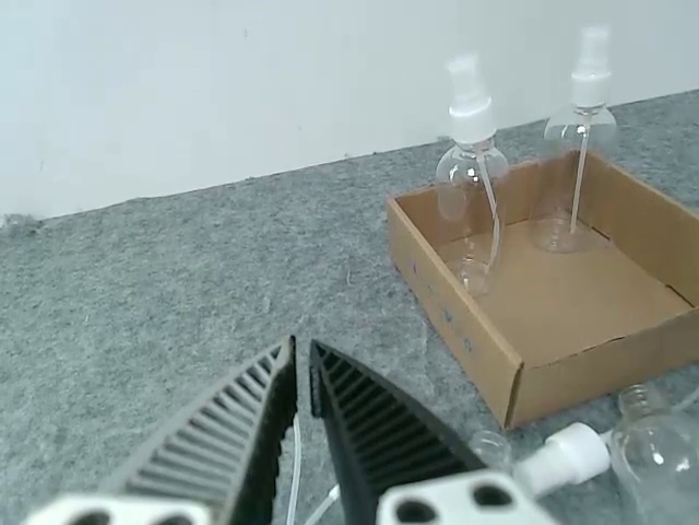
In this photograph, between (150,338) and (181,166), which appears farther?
(181,166)

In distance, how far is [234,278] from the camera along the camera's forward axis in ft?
1.194

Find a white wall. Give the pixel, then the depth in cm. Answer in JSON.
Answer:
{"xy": [217, 86], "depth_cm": 42.4}

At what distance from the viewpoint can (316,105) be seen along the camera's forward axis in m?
0.453

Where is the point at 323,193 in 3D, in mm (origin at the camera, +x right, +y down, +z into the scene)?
(-22, -65, 448)

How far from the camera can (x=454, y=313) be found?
27.1 cm

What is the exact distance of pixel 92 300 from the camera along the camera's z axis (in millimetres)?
359

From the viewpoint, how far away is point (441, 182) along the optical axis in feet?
0.939

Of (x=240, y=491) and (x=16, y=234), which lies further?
(x=16, y=234)

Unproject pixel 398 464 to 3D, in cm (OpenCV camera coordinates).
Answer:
(0.8, 3.3, 8.3)

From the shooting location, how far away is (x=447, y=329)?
0.949 feet

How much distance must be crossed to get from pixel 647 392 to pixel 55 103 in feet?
1.519

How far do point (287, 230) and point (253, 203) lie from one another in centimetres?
5.7

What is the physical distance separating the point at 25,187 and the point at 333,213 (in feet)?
0.903

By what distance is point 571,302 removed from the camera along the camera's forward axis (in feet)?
1.026

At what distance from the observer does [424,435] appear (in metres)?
0.089

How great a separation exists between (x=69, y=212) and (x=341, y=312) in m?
0.297

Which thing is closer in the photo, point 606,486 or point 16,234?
point 606,486
